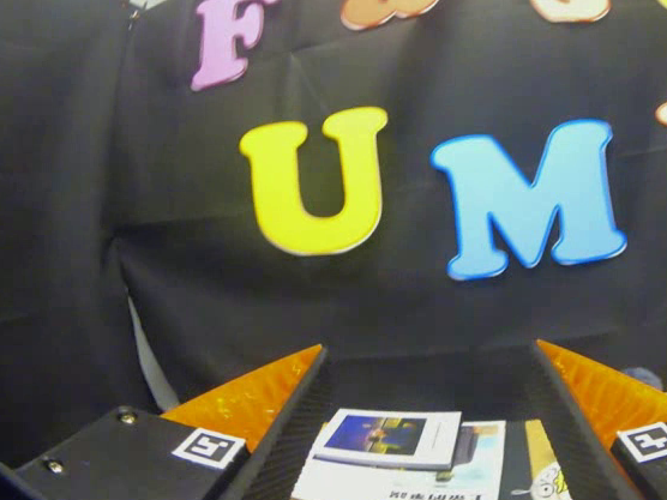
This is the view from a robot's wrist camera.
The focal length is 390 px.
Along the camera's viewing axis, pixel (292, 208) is 88 centimetres out.
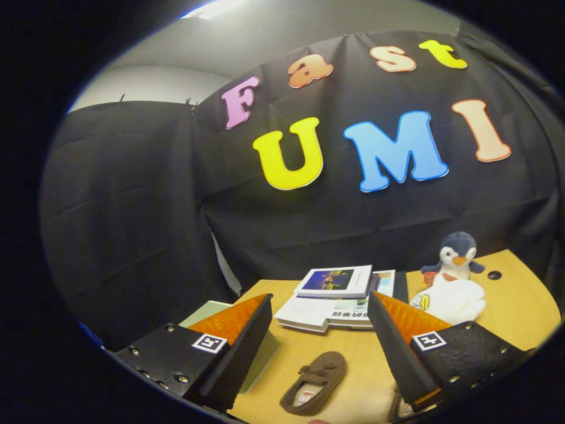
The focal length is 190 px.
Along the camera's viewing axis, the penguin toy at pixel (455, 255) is 31 centimetres out.
